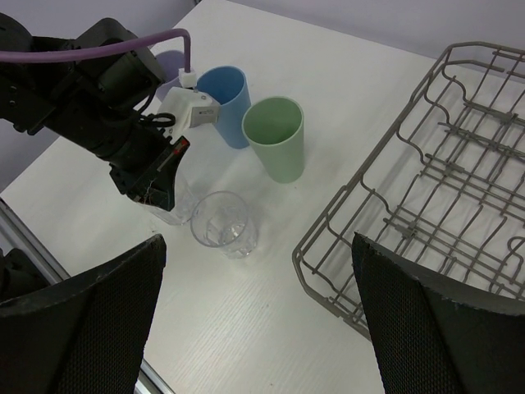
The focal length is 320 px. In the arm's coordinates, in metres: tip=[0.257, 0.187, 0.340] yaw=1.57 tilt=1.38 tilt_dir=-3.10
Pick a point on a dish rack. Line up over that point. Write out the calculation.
Dish rack: pixel (436, 194)
Where the gripper would land: (311, 328)
Error right in the picture: about 0.200 m
Error up in the picture: about 0.176 m
Picture right, in the arm's axes = (cos(yaw), sin(yaw)) = (cos(1.57), sin(1.57)) = (0.001, 1.000)
Picture up, in the arm's axes = (-sin(yaw), cos(yaw)) = (-1.000, 0.001)
Move = error right * picture right + error up * picture up = 0.200 * (0.001, 1.000) + 0.176 * (-1.000, 0.001) = (-0.176, 0.200) m
New position = tip + move = (0.257, 0.187) + (-0.176, 0.200) = (0.081, 0.387) m
Distance to move = sqrt((-0.176)^2 + 0.200^2) = 0.266 m
Lined up before moving (within 0.02 m)? 0.266 >= 0.02, so no
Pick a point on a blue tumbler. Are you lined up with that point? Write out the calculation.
Blue tumbler: pixel (223, 82)
Where the gripper would land: (311, 328)
Error right in the picture: about -0.106 m
Error up in the picture: about 0.373 m
Picture right, in the arm's axes = (cos(yaw), sin(yaw)) = (cos(1.57), sin(1.57)) = (0.001, 1.000)
Picture up, in the arm's axes = (-sin(yaw), cos(yaw)) = (-1.000, 0.001)
Move = error right * picture right + error up * picture up = -0.106 * (0.001, 1.000) + 0.373 * (-1.000, 0.001) = (-0.373, -0.106) m
New position = tip + move = (0.257, 0.187) + (-0.373, -0.106) = (-0.116, 0.081) m
Distance to move = sqrt((-0.373)^2 + (-0.106)^2) = 0.388 m
Lined up (within 0.02 m)? 0.388 >= 0.02, so no
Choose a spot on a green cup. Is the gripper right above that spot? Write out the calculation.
Green cup: pixel (274, 121)
Where the gripper would land: (311, 328)
Error right in the picture: about -0.025 m
Error up in the picture: about 0.287 m
Picture right, in the arm's axes = (cos(yaw), sin(yaw)) = (cos(1.57), sin(1.57)) = (0.001, 1.000)
Picture up, in the arm's axes = (-sin(yaw), cos(yaw)) = (-1.000, 0.001)
Move = error right * picture right + error up * picture up = -0.025 * (0.001, 1.000) + 0.287 * (-1.000, 0.001) = (-0.287, -0.025) m
New position = tip + move = (0.257, 0.187) + (-0.287, -0.025) = (-0.030, 0.162) m
Distance to move = sqrt((-0.287)^2 + (-0.025)^2) = 0.288 m
Lined up (within 0.02 m)? 0.288 >= 0.02, so no
